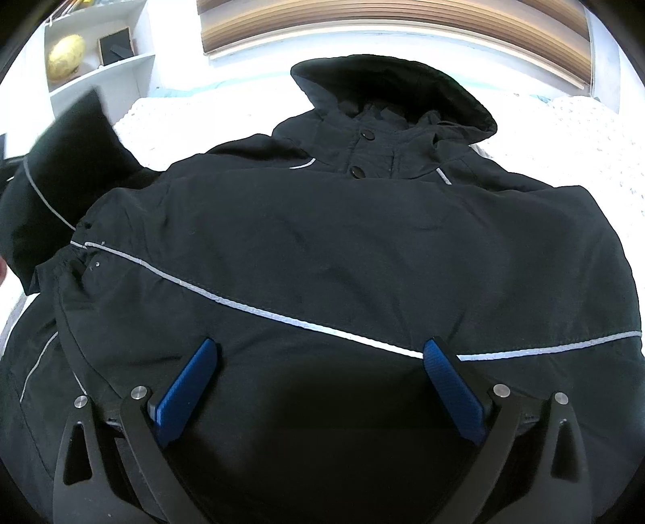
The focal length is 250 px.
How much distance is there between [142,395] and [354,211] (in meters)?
0.14

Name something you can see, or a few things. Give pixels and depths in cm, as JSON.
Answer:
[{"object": "black hooded jacket", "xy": [343, 242], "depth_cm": 12.8}]

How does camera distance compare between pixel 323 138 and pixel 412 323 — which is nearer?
pixel 412 323

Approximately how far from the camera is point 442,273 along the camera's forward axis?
116 millimetres

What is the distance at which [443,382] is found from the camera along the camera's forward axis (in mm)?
81

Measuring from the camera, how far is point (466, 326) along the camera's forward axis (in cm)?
10.4

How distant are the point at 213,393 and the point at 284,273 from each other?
6.8cm

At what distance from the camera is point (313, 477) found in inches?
2.60

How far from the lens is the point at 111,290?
0.409 ft

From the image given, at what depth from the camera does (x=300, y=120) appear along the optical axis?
24.8 cm

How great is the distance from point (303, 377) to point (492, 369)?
95 mm

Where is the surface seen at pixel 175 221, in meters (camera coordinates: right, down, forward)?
(-0.093, -0.034, 0.146)

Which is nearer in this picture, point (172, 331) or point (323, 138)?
point (172, 331)

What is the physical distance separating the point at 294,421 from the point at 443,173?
0.21m

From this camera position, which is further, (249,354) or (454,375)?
(249,354)

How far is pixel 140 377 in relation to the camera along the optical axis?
0.317ft

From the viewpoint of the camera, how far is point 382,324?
0.11m

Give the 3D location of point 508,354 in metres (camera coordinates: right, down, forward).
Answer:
(0.104, 0.043, 0.096)
